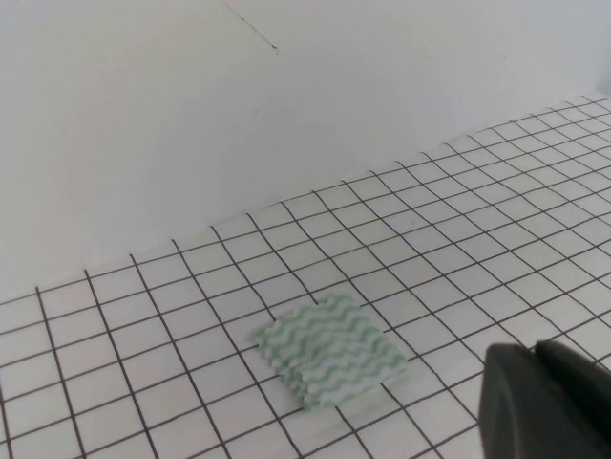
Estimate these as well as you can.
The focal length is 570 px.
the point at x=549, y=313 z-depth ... 0.573 m
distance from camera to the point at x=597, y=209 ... 0.719 m
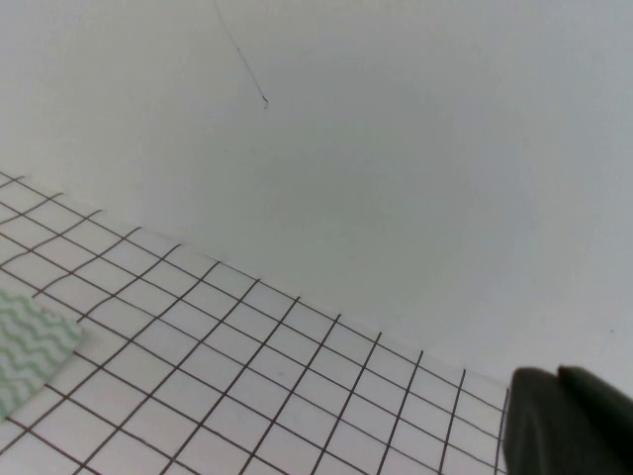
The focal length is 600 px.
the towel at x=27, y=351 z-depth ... 0.482 m
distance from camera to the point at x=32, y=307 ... 0.521 m
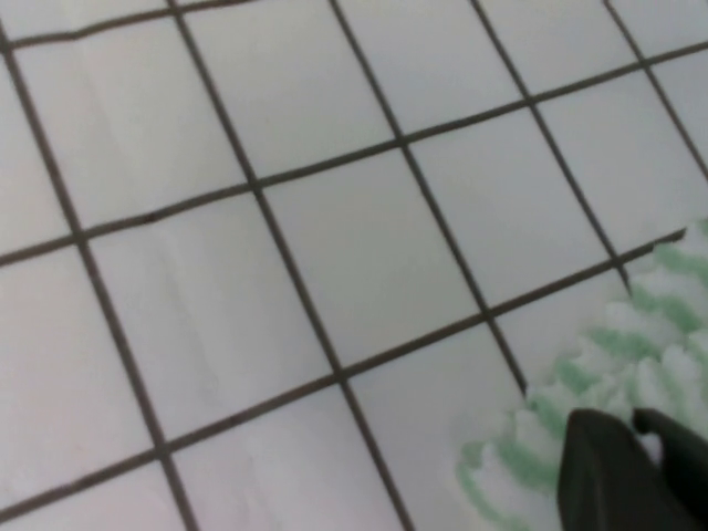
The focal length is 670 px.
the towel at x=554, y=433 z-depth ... 0.159 m
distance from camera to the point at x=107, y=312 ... 0.143 m
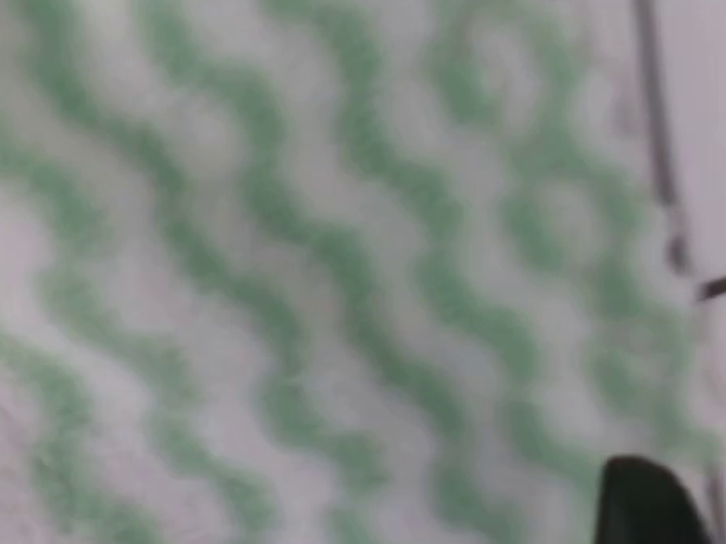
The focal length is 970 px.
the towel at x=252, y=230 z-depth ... 0.125 m
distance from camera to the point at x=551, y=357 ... 0.143 m
